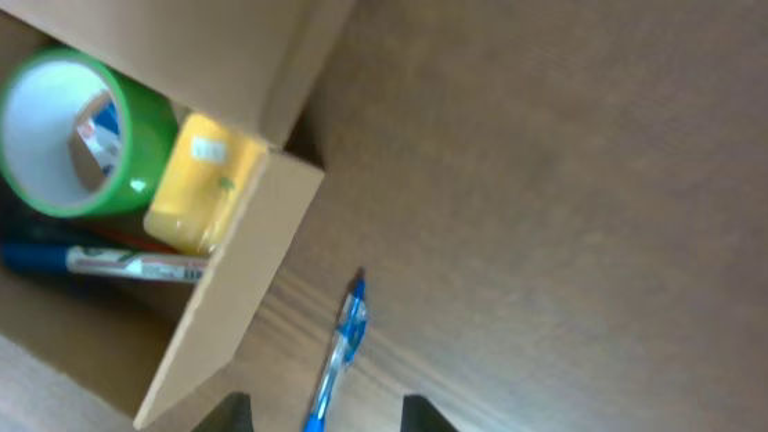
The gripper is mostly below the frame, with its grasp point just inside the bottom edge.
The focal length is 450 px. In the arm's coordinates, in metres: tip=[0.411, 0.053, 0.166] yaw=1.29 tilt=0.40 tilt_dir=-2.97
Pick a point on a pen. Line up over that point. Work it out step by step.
Pen: at (352, 320)
Where the gripper would land: (383, 285)
Offset right in the picture ≈ -0.018 m
Offset up in the picture ≈ -0.021 m
Picture right, in the arm's axes = (cos(yaw), sin(yaw)) = (cos(1.29), sin(1.29)) = (0.277, 0.961)
Picture up, in the arm's axes = (-sin(yaw), cos(yaw)) = (-0.961, 0.277)
Move = offset right × picture right + offset up × picture up = -0.018 × (0.277, 0.961) + (-0.021) × (-0.961, 0.277) = (0.015, -0.023) m
Goal = tip + move = (0.411, 0.053) + (0.015, -0.023) = (0.426, 0.030) m
Distance to move = √(0.015² + (-0.023)²) = 0.027 m
Lined up before the move (within 0.02 m)? 0.027 ≥ 0.02, so no
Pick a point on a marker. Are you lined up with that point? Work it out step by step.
Marker: at (44, 258)
Where the gripper would land: (383, 285)
Offset right in the picture ≈ -0.191 m
Offset up in the picture ≈ 0.017 m
Picture right, in the arm's axes = (cos(yaw), sin(yaw)) = (cos(1.29), sin(1.29)) = (0.277, 0.961)
Picture up, in the arm's axes = (-sin(yaw), cos(yaw)) = (-0.961, 0.277)
Move = offset right × picture right + offset up × picture up = -0.191 × (0.277, 0.961) + 0.017 × (-0.961, 0.277) = (-0.069, -0.179) m
Goal = tip + move = (0.411, 0.053) + (-0.069, -0.179) = (0.342, -0.126) m
Distance to move = √((-0.069)² + (-0.179)²) = 0.192 m
Lined up (within 0.02 m)? 0.192 ≥ 0.02, so no
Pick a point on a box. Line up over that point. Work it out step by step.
Box: at (140, 339)
Where the gripper would land: (383, 285)
Offset right in the picture ≈ -0.136 m
Offset up in the picture ≈ -0.030 m
Picture right, in the arm's axes = (cos(yaw), sin(yaw)) = (cos(1.29), sin(1.29)) = (0.277, 0.961)
Picture up, in the arm's axes = (-sin(yaw), cos(yaw)) = (-0.961, 0.277)
Move = offset right × picture right + offset up × picture up = -0.136 × (0.277, 0.961) + (-0.030) × (-0.961, 0.277) = (-0.009, -0.139) m
Goal = tip + move = (0.411, 0.053) + (-0.009, -0.139) = (0.402, -0.086) m
Distance to move = √((-0.009)² + (-0.139)²) = 0.139 m
Lined up before the move (within 0.02 m)? 0.139 ≥ 0.02, so no
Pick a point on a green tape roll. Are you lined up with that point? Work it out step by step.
Green tape roll: at (60, 81)
Where the gripper would land: (383, 285)
Offset right in the picture ≈ -0.186 m
Offset up in the picture ≈ 0.119 m
Picture right, in the arm's axes = (cos(yaw), sin(yaw)) = (cos(1.29), sin(1.29)) = (0.277, 0.961)
Picture up, in the arm's axes = (-sin(yaw), cos(yaw)) = (-0.961, 0.277)
Move = offset right × picture right + offset up × picture up = -0.186 × (0.277, 0.961) + 0.119 × (-0.961, 0.277) = (-0.166, -0.146) m
Goal = tip + move = (0.411, 0.053) + (-0.166, -0.146) = (0.245, -0.093) m
Distance to move = √((-0.166)² + (-0.146)²) = 0.221 m
Lined up (within 0.02 m)? 0.221 ≥ 0.02, so no
